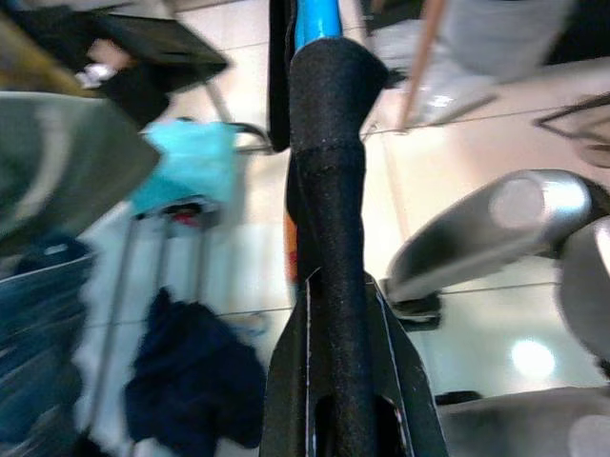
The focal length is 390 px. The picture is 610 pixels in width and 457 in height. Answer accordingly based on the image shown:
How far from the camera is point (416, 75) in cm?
114.2

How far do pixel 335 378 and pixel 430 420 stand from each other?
0.054 feet

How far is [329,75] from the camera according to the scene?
75 mm

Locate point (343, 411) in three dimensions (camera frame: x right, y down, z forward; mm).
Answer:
(6, 30, 62)

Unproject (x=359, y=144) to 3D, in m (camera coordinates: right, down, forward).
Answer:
(0.010, -0.016, 0.073)

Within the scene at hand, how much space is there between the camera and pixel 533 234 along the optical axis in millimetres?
386

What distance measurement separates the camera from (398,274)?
59.2 cm

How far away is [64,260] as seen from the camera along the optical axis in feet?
1.279

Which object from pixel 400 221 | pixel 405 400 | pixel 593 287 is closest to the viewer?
pixel 405 400

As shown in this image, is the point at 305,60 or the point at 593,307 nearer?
the point at 305,60

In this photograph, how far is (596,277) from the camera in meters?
0.305

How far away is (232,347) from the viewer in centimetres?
92.1

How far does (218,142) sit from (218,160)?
0.182 feet

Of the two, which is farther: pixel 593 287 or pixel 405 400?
pixel 593 287

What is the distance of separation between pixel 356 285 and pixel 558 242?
400 millimetres

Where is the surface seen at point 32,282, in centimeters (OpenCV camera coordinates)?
(-23.7, 4.8, 33.2)

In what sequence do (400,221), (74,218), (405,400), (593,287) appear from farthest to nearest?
(400,221)
(74,218)
(593,287)
(405,400)

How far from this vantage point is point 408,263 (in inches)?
21.90

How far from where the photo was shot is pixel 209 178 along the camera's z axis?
99.1 centimetres

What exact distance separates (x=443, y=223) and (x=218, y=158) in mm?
707

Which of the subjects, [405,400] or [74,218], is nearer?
[405,400]

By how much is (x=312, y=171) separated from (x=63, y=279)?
376mm

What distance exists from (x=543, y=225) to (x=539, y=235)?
0.012 m
